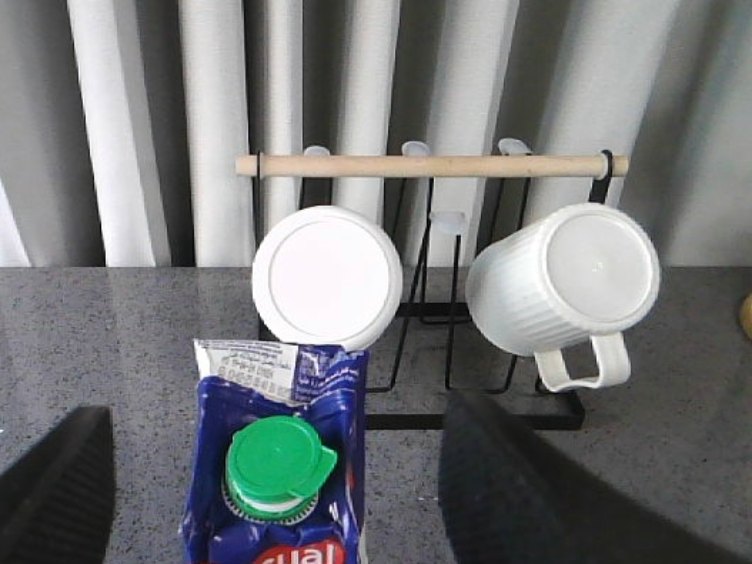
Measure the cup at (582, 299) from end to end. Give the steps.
Actual size ~ 10.9 cm
Edges: (495, 344), (658, 261)
Size in pixels = sqrt((658 - 495)**2 + (344 - 261)**2) = 183 px
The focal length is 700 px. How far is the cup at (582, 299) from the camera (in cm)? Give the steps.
Distance = focal length * actual size / size in pixels = 700 * 10.9 / 183 = 41.7 cm
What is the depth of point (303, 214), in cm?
40.3
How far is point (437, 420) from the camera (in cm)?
48.4
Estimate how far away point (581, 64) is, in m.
0.56
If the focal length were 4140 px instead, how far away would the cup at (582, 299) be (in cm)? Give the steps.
Distance = focal length * actual size / size in pixels = 4140 * 10.9 / 183 = 246.6 cm
